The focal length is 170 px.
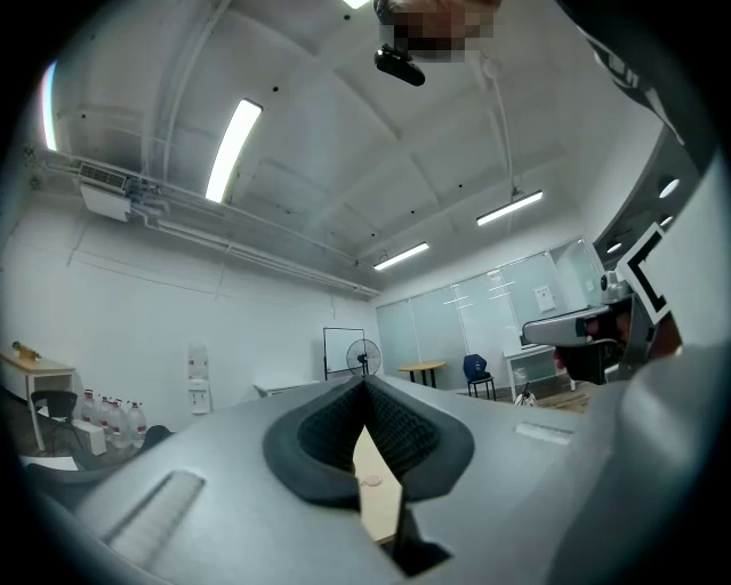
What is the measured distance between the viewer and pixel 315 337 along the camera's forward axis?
3.414 meters

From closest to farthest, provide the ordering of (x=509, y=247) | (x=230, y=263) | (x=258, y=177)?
(x=258, y=177)
(x=230, y=263)
(x=509, y=247)

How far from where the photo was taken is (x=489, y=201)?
2845 millimetres

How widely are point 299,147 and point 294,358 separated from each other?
3.394 m

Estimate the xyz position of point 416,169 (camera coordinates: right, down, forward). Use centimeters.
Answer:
(81.9, -193.6, 232.7)

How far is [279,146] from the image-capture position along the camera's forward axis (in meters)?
1.767

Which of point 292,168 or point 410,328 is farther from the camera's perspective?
point 410,328

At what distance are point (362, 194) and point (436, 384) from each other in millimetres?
4142

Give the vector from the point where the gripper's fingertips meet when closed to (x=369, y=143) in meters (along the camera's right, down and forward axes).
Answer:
(0.059, -2.108, 1.830)

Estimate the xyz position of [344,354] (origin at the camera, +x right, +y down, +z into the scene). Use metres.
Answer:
(-0.425, 1.330, 3.450)

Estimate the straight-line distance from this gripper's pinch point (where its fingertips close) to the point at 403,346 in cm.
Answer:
431.5

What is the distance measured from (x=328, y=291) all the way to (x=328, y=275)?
2.410 feet

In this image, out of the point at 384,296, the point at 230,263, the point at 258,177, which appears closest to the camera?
the point at 258,177

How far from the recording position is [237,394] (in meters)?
1.967

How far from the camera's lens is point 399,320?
434.7cm

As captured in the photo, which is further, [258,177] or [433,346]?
[433,346]

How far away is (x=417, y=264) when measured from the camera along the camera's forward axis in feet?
14.338

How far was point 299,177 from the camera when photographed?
7.559ft

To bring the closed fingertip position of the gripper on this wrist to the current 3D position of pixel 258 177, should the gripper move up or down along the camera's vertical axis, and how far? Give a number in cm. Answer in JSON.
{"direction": "up", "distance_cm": 182.5}

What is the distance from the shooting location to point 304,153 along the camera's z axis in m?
1.947

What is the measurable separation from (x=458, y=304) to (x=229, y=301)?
438.9 cm

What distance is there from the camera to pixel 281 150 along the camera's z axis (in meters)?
1.821

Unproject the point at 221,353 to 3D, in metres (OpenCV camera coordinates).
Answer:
(-2.105, 0.915, 1.999)

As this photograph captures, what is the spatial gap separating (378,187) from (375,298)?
3076 millimetres

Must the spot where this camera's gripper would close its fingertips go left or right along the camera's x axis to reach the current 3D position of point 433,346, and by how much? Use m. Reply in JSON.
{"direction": "right", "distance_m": 1.544}

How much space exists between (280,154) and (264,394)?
11.824ft
